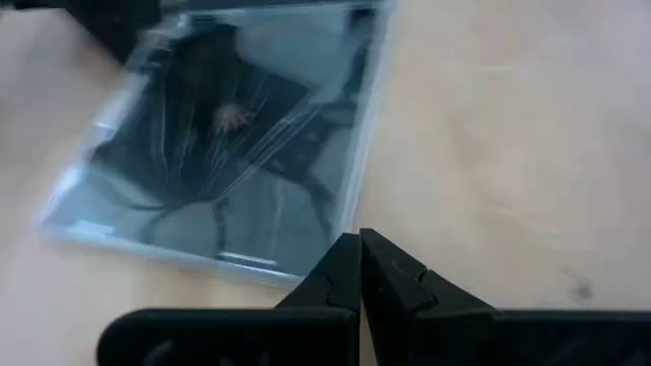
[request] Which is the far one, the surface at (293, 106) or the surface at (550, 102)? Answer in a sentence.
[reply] Of the surface at (293, 106) and the surface at (550, 102), the camera is farther from the surface at (293, 106).
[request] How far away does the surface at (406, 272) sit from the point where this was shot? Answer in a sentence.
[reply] In this image, the depth of the surface at (406, 272) is roughly 72 mm.
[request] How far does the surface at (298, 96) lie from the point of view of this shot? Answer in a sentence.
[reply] From where the picture was taken, the surface at (298, 96) is about 145 mm away.
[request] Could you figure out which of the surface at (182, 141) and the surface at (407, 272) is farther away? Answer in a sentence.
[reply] From the camera's viewpoint, the farther of the surface at (182, 141) and the surface at (407, 272) is the surface at (182, 141).
